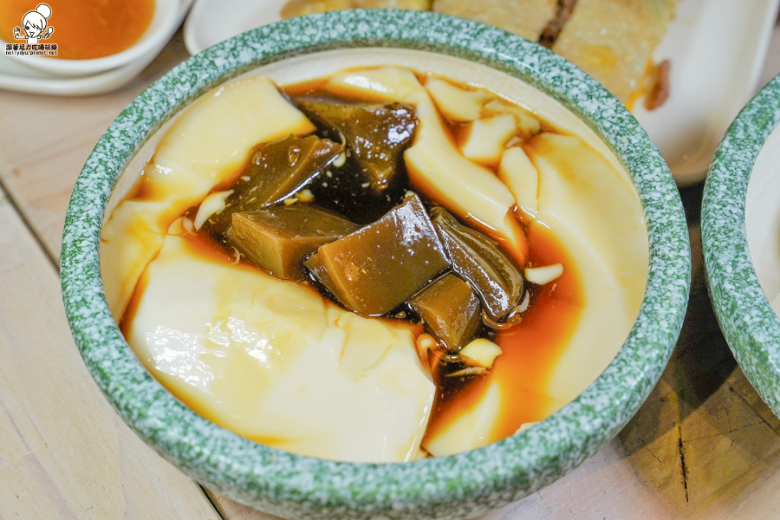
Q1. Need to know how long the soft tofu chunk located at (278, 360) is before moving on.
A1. My estimate is 0.068 metres.

